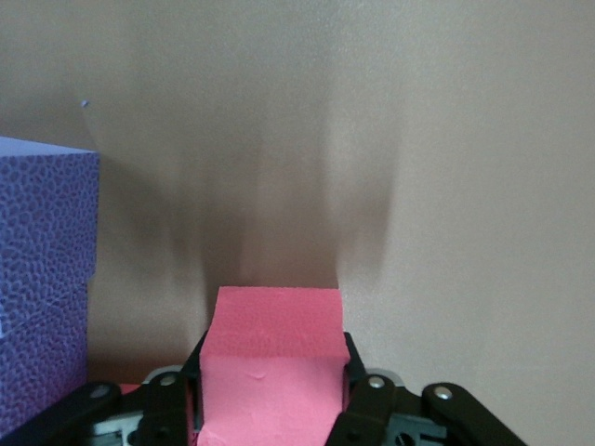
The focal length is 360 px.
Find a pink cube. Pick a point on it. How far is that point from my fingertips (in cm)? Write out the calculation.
Where the fingertips would meet: pixel (277, 363), depth ≈ 16.4 cm
Pink cube: pixel (275, 355), depth ≈ 12.6 cm
Ahead = object depth - fingertip depth = 12.6 - 16.4 = -3.8 cm
Right of the fingertips ≈ 0.2 cm
Down from the fingertips ≈ -1.7 cm
Distance = √(ahead² + right² + down²) = √((-3.8)² + 0.2² + (-1.7)²) = 4.2 cm
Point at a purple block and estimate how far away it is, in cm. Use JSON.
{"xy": [48, 181], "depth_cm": 12.9}
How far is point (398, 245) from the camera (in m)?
0.17
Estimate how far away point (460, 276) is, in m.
0.18
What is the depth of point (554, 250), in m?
0.18
